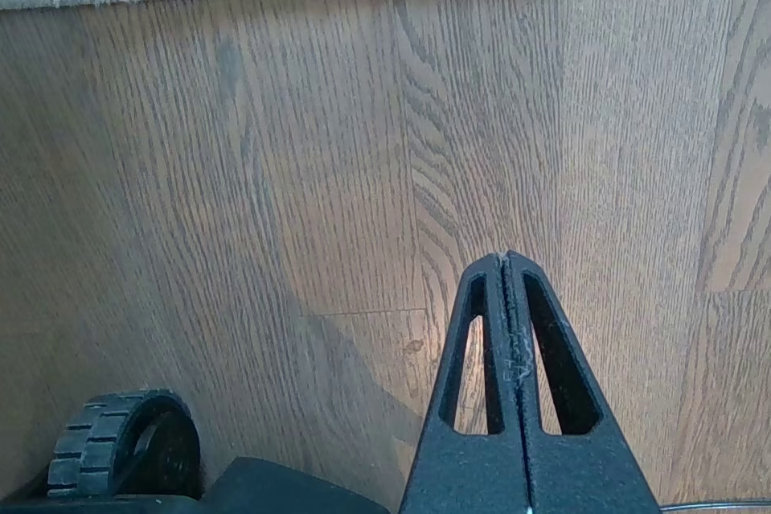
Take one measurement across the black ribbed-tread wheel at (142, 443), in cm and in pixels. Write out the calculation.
Actual size ≈ 12.5 cm
Edge pixels: (56, 443), (198, 443)
Apparent size = 198 − 56 = 142 px
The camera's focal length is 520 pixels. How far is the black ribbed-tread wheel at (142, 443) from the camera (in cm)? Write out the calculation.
Distance = focal length × actual size ÷ apparent size = 520 × 12.5 ÷ 142 = 45.8 cm
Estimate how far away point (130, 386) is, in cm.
52.9
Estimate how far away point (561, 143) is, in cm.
42.2
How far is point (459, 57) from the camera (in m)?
0.398
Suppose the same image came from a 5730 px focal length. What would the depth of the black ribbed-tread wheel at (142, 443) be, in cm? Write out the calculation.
Distance = focal length × actual size ÷ apparent size = 5730 × 12.5 ÷ 142 = 504.4 cm
